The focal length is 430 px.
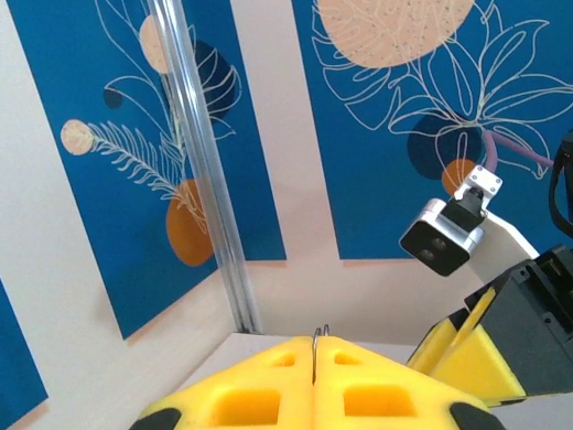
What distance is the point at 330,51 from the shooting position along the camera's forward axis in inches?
26.73

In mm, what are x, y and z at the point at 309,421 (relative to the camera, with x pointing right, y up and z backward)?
(3, -30, -63)

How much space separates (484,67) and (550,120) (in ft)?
0.382

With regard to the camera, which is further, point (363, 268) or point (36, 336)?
point (363, 268)

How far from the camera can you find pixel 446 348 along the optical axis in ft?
0.751

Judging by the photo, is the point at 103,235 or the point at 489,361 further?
the point at 103,235

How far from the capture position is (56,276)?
590 millimetres

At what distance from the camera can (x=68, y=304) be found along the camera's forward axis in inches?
23.70

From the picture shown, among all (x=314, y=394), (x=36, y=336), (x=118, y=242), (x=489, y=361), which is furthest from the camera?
(x=118, y=242)

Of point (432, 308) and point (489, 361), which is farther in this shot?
point (432, 308)

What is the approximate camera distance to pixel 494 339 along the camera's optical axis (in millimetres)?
200

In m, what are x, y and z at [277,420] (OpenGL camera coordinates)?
(-0.001, -0.031, -0.068)

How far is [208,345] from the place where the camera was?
33.16 inches

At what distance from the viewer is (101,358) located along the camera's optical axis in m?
0.641

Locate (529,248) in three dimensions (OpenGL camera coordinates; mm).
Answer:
(146, -20, -253)

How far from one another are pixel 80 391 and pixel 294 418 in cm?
65.0

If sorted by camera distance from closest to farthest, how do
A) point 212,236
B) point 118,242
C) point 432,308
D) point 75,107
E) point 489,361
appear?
point 489,361 → point 75,107 → point 118,242 → point 432,308 → point 212,236

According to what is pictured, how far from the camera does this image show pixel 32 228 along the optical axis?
564 mm

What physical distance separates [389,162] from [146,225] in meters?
0.412

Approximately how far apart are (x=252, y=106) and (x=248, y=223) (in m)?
0.229

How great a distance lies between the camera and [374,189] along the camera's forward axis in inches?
28.38

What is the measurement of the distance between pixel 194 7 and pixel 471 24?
47.1cm

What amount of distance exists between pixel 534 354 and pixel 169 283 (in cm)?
65.1
